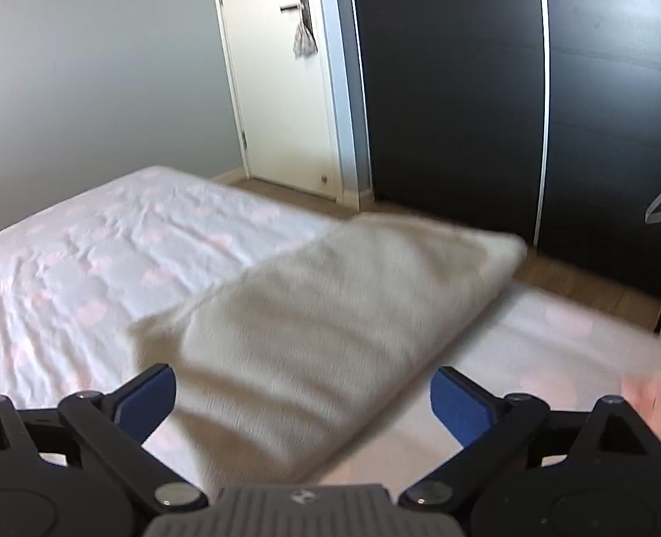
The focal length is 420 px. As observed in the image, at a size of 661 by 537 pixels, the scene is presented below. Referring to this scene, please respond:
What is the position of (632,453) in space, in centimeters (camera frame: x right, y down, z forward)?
(6.1, 3.7, 6.5)

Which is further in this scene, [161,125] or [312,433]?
[161,125]

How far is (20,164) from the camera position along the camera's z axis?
1.60m

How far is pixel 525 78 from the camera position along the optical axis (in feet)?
3.97

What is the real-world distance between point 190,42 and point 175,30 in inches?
4.60

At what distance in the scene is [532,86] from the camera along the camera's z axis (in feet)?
3.95

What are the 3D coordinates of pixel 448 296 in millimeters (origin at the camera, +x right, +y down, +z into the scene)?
(124, 30, 441)

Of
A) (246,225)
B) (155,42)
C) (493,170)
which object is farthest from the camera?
(155,42)

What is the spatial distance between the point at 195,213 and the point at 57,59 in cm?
152.0

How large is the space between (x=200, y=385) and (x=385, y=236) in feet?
0.99

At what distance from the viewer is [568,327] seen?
0.44 meters

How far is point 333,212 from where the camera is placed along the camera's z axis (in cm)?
206.0

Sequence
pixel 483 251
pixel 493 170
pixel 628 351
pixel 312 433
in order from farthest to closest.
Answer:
1. pixel 493 170
2. pixel 483 251
3. pixel 628 351
4. pixel 312 433

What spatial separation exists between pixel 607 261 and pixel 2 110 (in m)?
2.58

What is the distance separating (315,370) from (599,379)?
289 millimetres

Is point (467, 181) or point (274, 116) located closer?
point (467, 181)

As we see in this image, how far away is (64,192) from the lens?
5.911 feet

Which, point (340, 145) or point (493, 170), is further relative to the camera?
point (340, 145)

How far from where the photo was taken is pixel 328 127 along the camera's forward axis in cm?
192.2

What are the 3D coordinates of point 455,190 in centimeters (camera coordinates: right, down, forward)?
(50.1, -30.9, 165.4)

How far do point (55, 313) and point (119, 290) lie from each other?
0.378 feet

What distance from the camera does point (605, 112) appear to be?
105.4cm

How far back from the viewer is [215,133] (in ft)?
7.66
